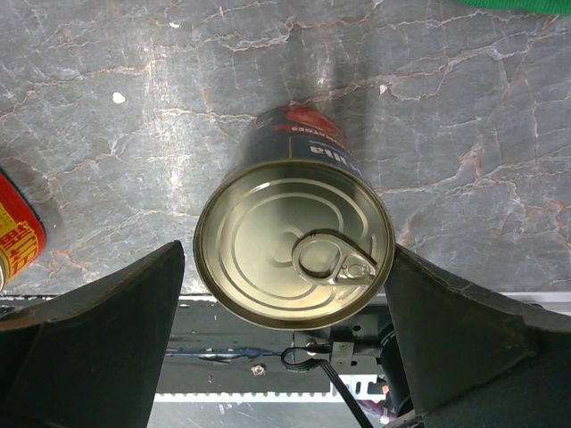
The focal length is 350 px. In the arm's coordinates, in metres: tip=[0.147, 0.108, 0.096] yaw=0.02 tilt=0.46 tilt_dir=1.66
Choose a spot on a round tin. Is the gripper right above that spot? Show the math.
Round tin: at (294, 189)
Where the gripper would land: (281, 254)
Error right in the image: about 0.006 m
Error up in the image: about 0.035 m
Image right, in the arm's axes = (cos(yaw), sin(yaw)) = (cos(0.02), sin(0.02)) = (1.000, 0.020)
Image up, in the arm's axes = (-sin(yaw), cos(yaw)) = (-0.020, 1.000)
Move = error right * image right + error up * image up = 0.006 * (1.000, 0.020) + 0.035 * (-0.020, 1.000) = (0.005, 0.035) m
New position = tip + move = (0.147, 0.108) + (0.005, 0.035) = (0.152, 0.143) m
Length of the move = sqrt(0.005^2 + 0.035^2) = 0.035 m
Lined up (within 0.02 m)? 0.035 >= 0.02, so no
